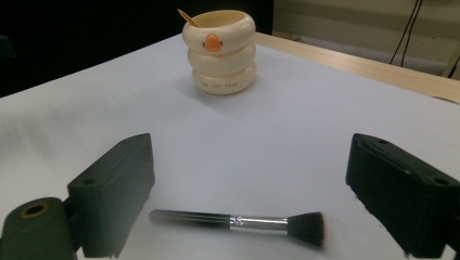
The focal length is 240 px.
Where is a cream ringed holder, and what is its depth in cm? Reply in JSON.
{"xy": [220, 51], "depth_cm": 30.4}
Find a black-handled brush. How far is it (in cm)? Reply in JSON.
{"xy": [239, 222], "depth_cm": 19.3}
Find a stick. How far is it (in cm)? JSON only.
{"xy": [189, 18], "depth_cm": 31.5}
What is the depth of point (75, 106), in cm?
38.5
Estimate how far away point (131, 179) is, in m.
0.08
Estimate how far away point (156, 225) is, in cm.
20.9
